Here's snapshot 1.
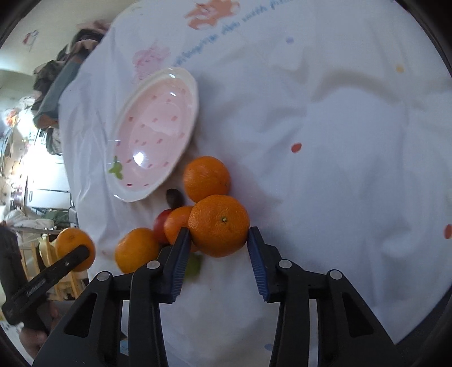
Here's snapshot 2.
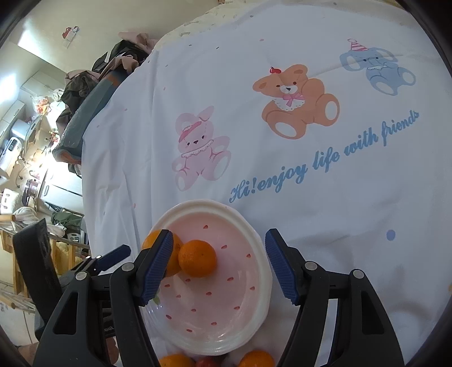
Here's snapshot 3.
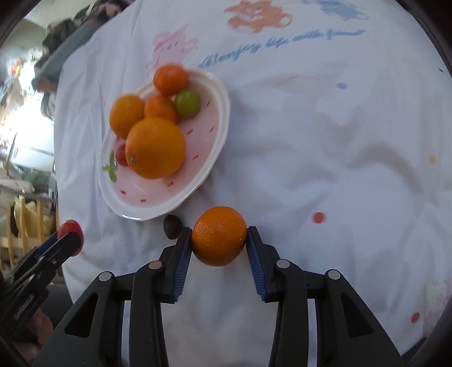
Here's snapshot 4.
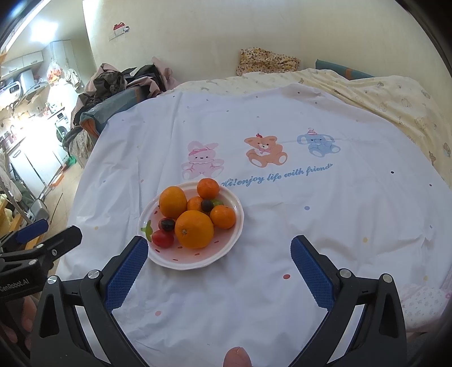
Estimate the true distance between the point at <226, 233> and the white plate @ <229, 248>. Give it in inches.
Around 1.7 inches.

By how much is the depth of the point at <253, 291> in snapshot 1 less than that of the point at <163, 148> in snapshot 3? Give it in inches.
1.1 inches.

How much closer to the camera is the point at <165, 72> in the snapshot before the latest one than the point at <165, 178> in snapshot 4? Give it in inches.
10.0 inches.

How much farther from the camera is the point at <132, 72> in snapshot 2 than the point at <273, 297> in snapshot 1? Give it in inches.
22.5 inches.

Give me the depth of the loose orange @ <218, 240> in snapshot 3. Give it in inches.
Around 4.0 inches.

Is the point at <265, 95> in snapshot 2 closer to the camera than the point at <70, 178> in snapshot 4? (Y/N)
Y.

